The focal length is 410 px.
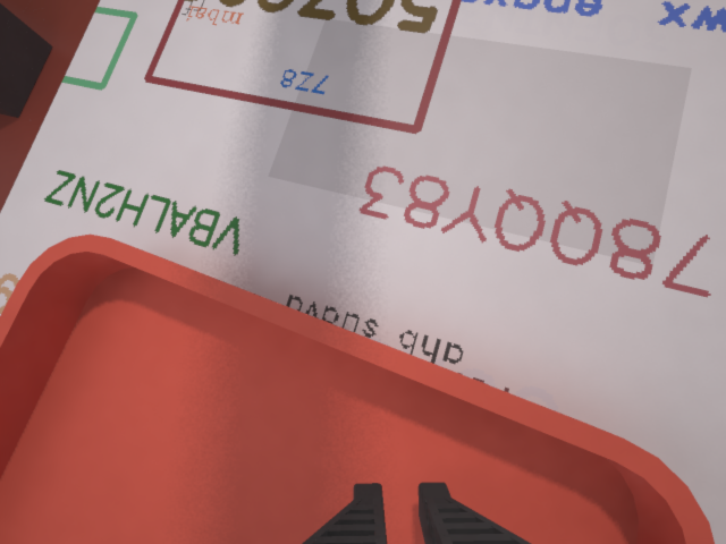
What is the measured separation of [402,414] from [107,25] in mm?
234

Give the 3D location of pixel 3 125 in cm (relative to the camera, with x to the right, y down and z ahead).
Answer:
(-89.2, -36.5, 101.6)

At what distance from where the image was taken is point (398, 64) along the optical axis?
0.570 ft

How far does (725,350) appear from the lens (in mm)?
132

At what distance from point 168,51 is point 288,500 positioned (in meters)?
0.204

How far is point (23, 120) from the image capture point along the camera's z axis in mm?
1009

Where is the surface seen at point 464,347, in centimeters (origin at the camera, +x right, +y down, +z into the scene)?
(3.6, 2.7, 14.5)

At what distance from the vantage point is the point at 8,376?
0.150 metres

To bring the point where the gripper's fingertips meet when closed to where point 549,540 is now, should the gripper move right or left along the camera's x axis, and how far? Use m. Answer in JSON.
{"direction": "right", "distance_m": 0.047}

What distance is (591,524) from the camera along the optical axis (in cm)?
12.5

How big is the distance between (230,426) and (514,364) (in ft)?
0.341

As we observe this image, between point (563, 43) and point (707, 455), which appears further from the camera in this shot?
point (563, 43)

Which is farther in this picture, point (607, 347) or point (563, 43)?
point (563, 43)

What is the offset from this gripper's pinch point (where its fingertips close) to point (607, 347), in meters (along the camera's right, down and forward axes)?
(0.072, -0.040, 0.021)

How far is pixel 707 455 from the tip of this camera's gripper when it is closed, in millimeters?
97

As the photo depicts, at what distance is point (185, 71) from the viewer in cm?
19.2

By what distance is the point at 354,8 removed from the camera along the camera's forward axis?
0.183 meters

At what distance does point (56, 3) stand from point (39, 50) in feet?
0.553

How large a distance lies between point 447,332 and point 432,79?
10.4 cm

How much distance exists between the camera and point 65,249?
0.148 m

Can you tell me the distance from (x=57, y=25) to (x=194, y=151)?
1274 mm

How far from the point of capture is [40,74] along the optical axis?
1.032 metres

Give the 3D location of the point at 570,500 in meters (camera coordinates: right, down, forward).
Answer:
(0.064, 0.071, 0.127)
